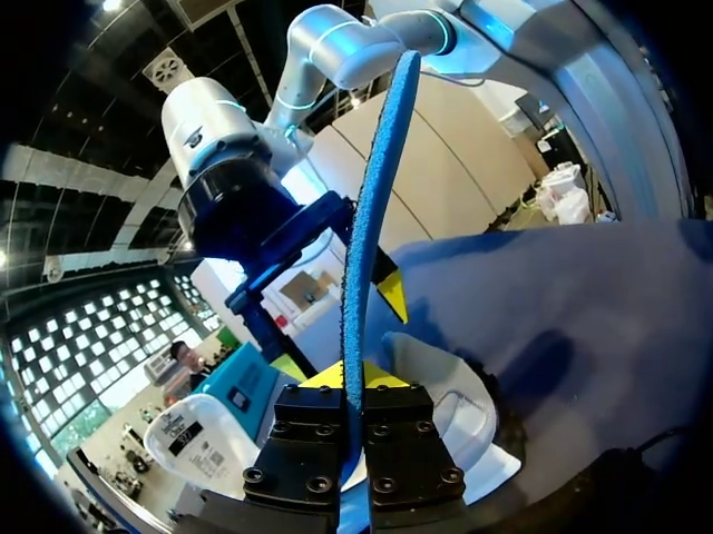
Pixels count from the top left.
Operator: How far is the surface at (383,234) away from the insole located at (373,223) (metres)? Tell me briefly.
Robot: Roughly 2.11 m in a straight line.
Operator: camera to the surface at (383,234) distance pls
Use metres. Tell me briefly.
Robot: 2.14 m, roughly.
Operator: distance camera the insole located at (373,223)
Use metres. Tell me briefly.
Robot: It's roughly 0.07 m from the lens.
